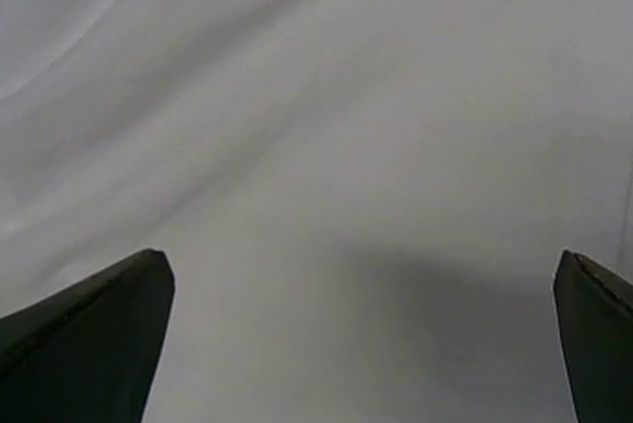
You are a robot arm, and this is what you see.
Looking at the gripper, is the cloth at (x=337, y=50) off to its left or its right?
My answer: left.
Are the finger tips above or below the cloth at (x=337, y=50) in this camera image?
In the camera image, the finger tips are below the cloth at (x=337, y=50).
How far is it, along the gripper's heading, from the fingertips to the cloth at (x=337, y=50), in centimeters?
The cloth at (x=337, y=50) is 10.5 cm ahead.
